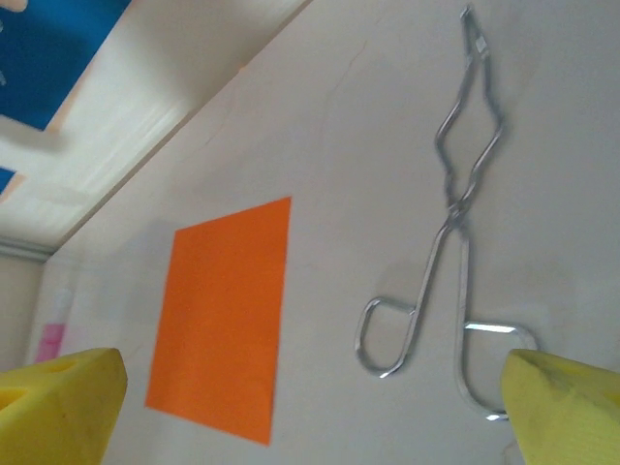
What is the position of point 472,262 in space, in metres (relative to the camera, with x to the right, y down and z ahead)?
(0.092, 0.016, 0.212)

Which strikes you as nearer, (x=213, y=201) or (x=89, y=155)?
(x=213, y=201)

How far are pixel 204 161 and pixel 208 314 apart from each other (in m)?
0.186

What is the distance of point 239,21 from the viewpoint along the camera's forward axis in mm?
412

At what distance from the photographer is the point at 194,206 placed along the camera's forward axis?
44.2 cm

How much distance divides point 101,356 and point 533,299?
0.617 feet

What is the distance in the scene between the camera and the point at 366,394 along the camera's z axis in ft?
0.771

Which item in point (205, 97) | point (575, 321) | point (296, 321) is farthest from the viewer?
point (205, 97)

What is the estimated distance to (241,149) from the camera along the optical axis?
1.329 ft

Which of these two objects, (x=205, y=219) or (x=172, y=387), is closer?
(x=172, y=387)

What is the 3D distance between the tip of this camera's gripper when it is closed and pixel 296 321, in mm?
199

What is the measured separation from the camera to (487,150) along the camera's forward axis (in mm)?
220

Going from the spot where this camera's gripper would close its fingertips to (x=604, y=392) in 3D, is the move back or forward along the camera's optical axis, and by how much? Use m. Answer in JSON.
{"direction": "back", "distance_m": 0.024}

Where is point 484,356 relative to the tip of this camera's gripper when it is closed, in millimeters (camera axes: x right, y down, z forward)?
(89, 30, 99)

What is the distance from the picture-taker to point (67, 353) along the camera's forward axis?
596 mm

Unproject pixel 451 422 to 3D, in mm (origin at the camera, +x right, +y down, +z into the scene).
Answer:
(75, 100, 198)

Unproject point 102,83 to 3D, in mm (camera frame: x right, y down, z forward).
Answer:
(-253, -183, 464)

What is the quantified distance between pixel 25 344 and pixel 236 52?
2.373 feet

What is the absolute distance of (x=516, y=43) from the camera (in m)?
0.228

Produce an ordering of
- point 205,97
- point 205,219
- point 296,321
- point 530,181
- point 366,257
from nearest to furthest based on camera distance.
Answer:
point 530,181
point 366,257
point 296,321
point 205,219
point 205,97

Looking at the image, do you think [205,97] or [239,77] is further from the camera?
[205,97]

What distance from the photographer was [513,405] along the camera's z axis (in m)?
0.089

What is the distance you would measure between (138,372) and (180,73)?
35.8cm

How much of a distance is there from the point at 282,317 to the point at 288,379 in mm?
46

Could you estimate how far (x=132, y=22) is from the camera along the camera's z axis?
399 mm

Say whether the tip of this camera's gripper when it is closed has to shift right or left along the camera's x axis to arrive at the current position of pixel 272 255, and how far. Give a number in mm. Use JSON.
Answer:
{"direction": "left", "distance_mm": 32}

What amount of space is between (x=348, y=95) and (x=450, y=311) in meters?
0.195
